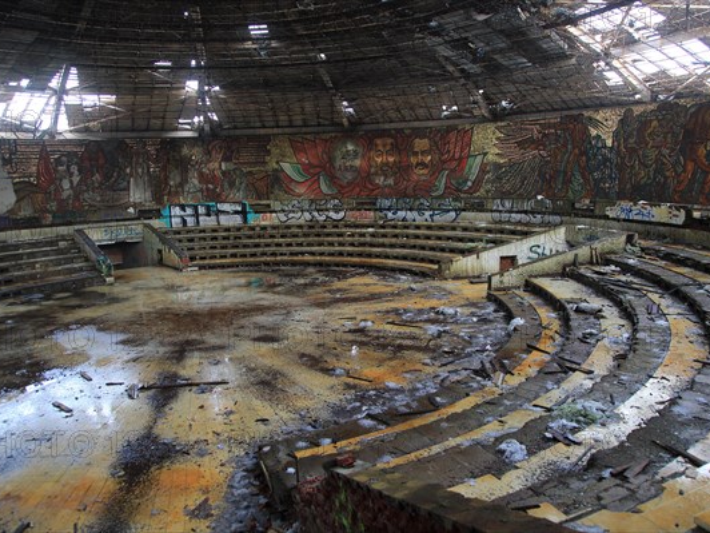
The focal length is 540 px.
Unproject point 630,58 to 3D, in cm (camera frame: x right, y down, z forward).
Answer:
(999, -755, 1946)

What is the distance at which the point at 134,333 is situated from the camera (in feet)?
46.4

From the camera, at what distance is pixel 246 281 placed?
2130cm

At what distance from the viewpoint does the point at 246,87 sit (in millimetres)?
25821

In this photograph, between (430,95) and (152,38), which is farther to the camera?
(430,95)

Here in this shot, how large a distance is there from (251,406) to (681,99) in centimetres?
1898

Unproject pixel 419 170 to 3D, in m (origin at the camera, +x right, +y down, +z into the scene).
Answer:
(3.42, -5.07, 28.40)

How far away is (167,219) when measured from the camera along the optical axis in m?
27.3

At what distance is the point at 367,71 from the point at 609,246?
12.9m

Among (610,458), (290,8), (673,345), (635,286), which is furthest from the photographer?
(290,8)

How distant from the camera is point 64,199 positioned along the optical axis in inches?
1052

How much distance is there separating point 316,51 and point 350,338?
1325cm

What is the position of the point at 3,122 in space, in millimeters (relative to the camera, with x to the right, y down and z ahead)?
(-15898, -6518, 24480)

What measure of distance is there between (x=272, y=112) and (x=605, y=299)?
2031cm

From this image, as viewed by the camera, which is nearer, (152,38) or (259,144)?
(152,38)

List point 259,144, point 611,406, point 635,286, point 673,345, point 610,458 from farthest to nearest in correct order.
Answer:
point 259,144 > point 635,286 > point 673,345 > point 611,406 > point 610,458

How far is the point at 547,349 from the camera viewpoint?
10932 millimetres

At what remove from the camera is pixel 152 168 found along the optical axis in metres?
28.5

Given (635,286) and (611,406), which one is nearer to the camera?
(611,406)

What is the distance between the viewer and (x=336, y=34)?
19.8m

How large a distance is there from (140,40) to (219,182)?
10.6 m

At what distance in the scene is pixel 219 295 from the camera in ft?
61.1

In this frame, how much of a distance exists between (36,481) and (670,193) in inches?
847
